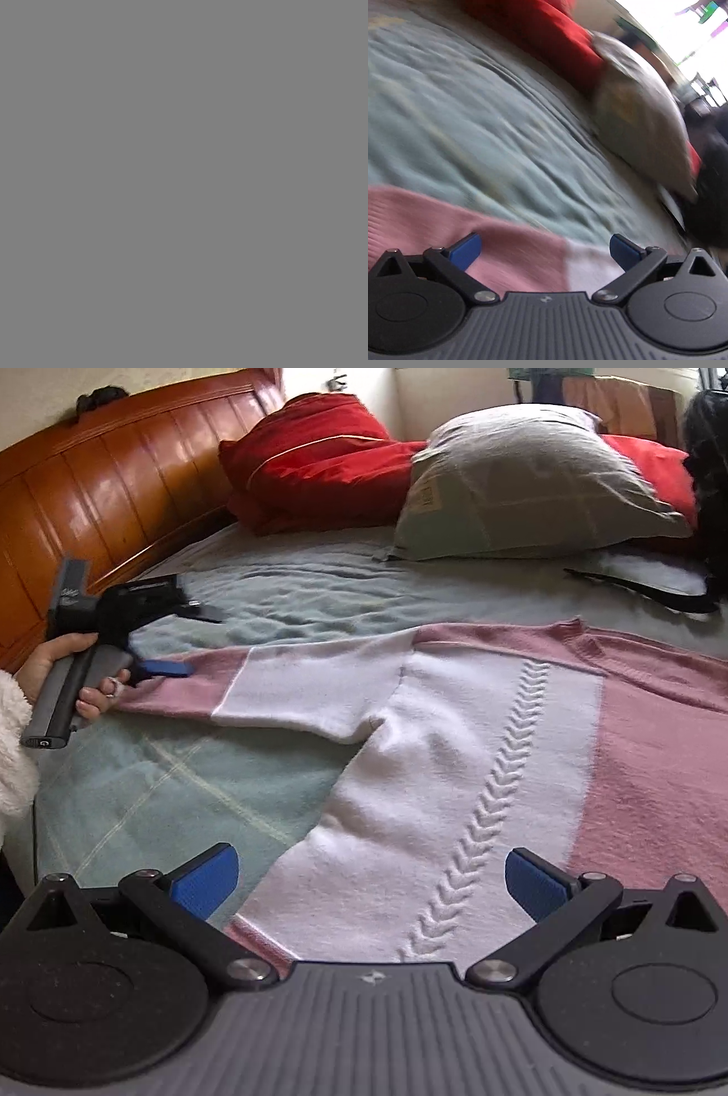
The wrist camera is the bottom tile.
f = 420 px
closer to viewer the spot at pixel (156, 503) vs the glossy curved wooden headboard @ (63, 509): The glossy curved wooden headboard @ (63, 509)
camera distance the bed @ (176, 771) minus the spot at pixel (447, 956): 15.0 centimetres
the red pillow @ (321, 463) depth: 79.9 centimetres
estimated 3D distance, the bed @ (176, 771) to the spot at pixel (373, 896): 21.2 centimetres
